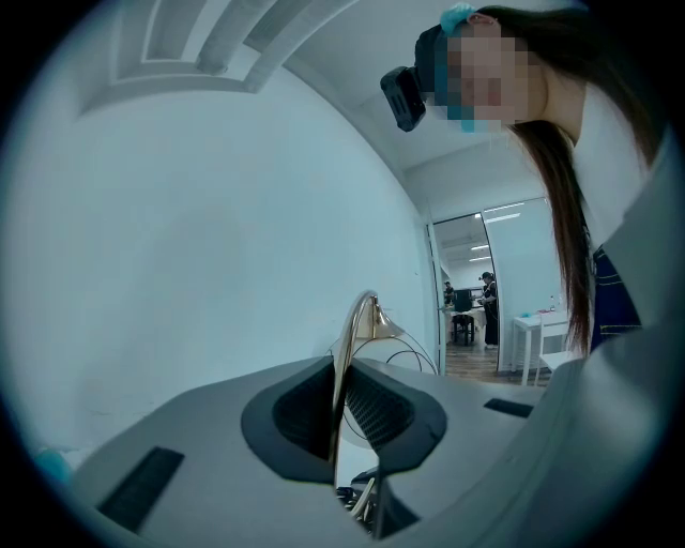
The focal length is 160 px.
Query: please estimate depth for the surface at <302, 234>
Use a full sentence.
Result: From the viewpoint of this photo, the surface at <302, 234> is 54.7 centimeters away.
Query: How far does the camera sit from the surface at <337, 271>? Use a full sentence.
Result: Along the camera's viewing axis, the surface at <337, 271> is 66.8 centimeters out.
Query: What's the distance between the surface at <204, 195> and the surface at <302, 234>? Use a full sentence.
Result: Measured point to point, the surface at <204, 195> and the surface at <302, 234> are 32.0 centimeters apart.
Query: Distance between the surface at <337, 271> and the surface at <264, 301> please
Use a full sentence.
Result: The vector from the surface at <337, 271> to the surface at <264, 301> has a length of 32.8 centimeters.
Query: which of the surface at <455, 338> and the surface at <204, 195> does the camera see from farther away
Use a full sentence.
Result: Seen from the camera, of the surface at <455, 338> and the surface at <204, 195> the further one is the surface at <455, 338>.
Query: Please give distance of the surface at <214, 234> from the surface at <443, 165>. Use a full sentence.
Result: Going straight from the surface at <214, 234> to the surface at <443, 165> covers 312.7 centimeters.
Query: When you look at this photo, can you tell me which of the two, the surface at <264, 301> or the surface at <443, 165>, is positioned farther away from the camera that took it? Use a full sentence.
Result: Of the surface at <264, 301> and the surface at <443, 165>, the more remote from the camera is the surface at <443, 165>.
Query: How far does the camera sit from the surface at <214, 234>? Answer in a sentence.
Result: The camera's distance to the surface at <214, 234> comes out to 33.2 centimeters.
